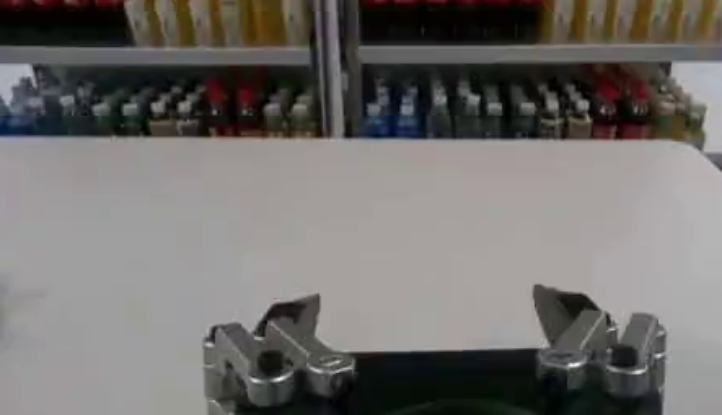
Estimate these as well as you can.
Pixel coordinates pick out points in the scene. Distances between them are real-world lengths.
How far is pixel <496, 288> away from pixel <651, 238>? 153 mm.
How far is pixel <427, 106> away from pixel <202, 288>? 1060 mm.
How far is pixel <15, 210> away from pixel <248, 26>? 885 mm.
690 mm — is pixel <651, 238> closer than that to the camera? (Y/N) Y.
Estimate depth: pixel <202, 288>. 400 mm.
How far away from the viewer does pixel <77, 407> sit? 314 mm.
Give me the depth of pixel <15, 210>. 513 mm.
